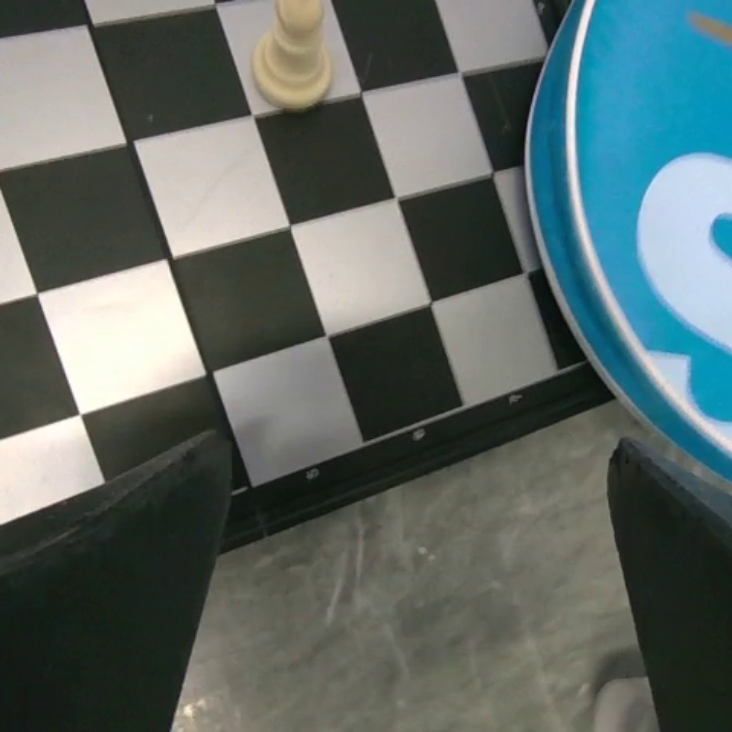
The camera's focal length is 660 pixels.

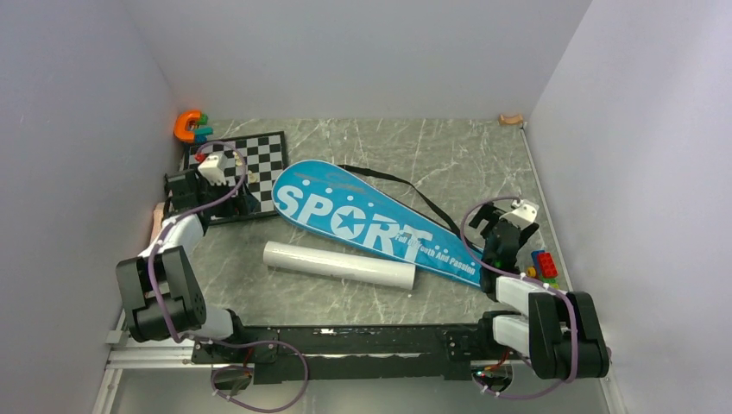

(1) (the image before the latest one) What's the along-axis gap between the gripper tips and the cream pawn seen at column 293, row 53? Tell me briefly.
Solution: 10.1 cm in the pointing direction.
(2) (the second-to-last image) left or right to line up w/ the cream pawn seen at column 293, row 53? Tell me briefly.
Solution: Left, judging by the image.
